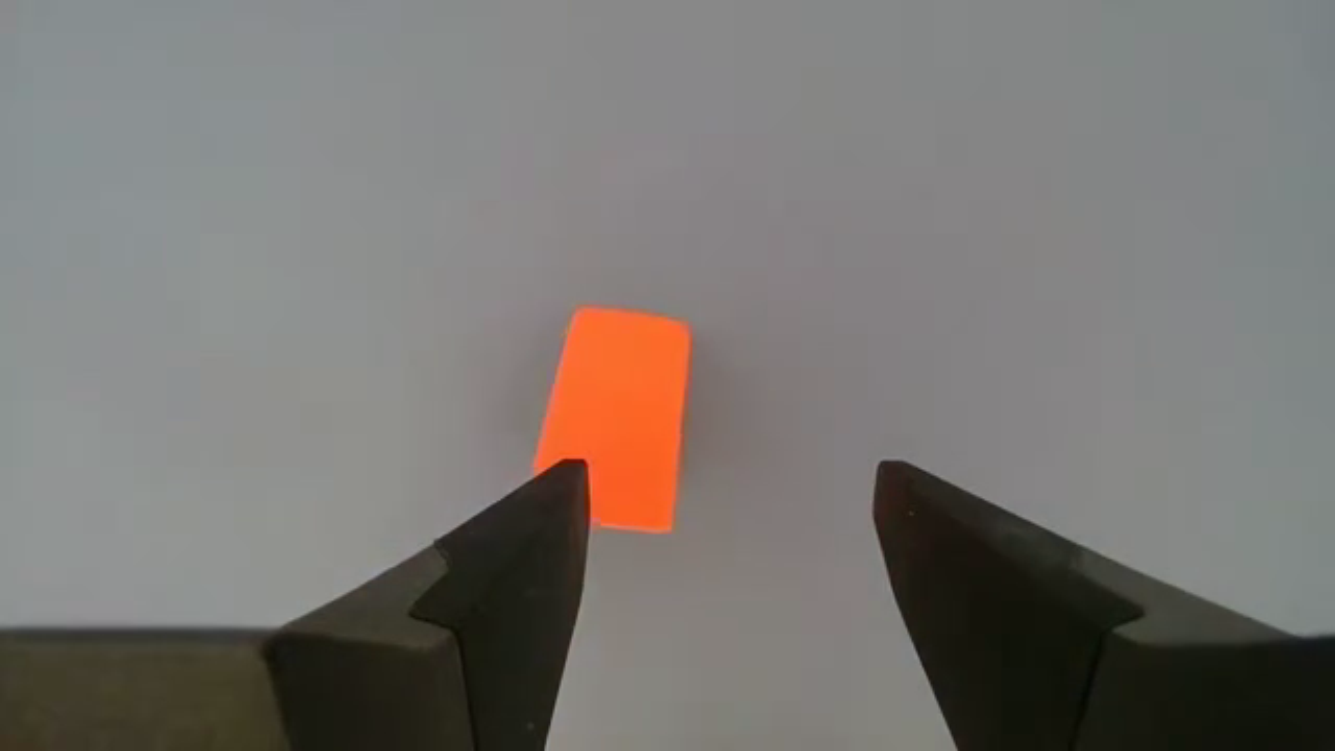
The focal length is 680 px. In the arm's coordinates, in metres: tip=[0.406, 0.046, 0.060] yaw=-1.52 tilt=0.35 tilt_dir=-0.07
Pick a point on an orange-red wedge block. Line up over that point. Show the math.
Orange-red wedge block: pixel (618, 389)
Spot straight below the gripper: (702, 454)
Error right in the picture ≈ -0.020 m
Error up in the picture ≈ 0.018 m
Picture right, in the arm's axes = (cos(yaw), sin(yaw)) = (cos(-1.52), sin(-1.52)) = (0.051, -0.999)
Picture up, in the arm's axes = (-sin(yaw), cos(yaw)) = (0.999, 0.051)
Move = error right * picture right + error up * picture up = -0.020 * (0.051, -0.999) + 0.018 * (0.999, 0.051) = (0.017, 0.021) m
New position = tip + move = (0.406, 0.046) + (0.017, 0.021) = (0.423, 0.067) m
Distance to move = sqrt(0.017^2 + 0.021^2) = 0.027 m
Lined up before moving (within 0.02 m)? 0.027 >= 0.02, so no
